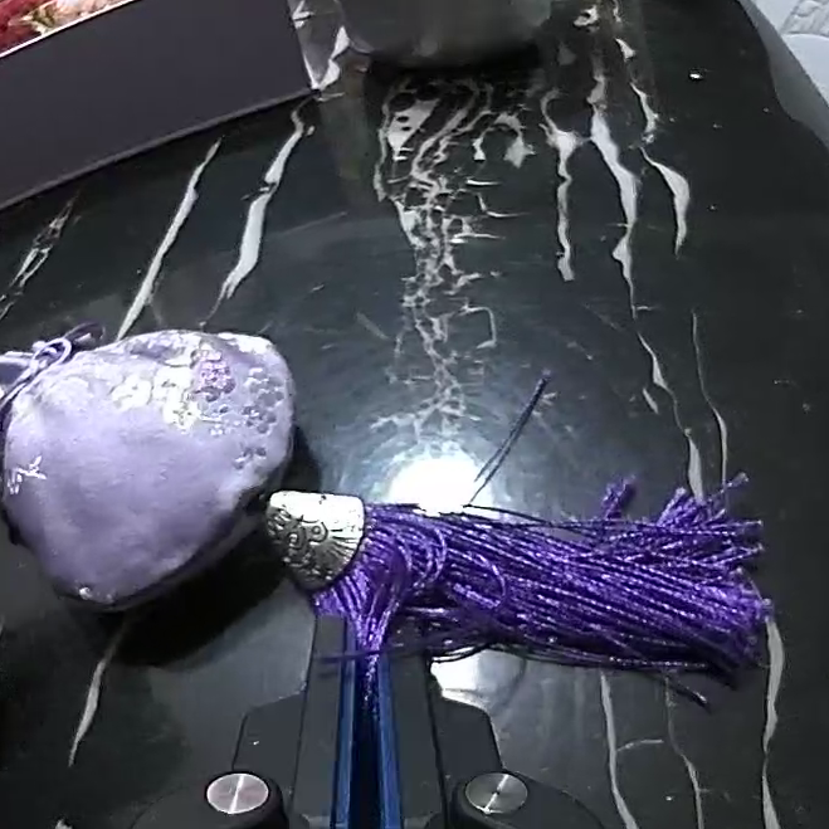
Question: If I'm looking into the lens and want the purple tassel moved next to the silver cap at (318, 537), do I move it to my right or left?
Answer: Right.

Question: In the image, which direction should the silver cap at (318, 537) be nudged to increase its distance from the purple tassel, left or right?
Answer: Left.

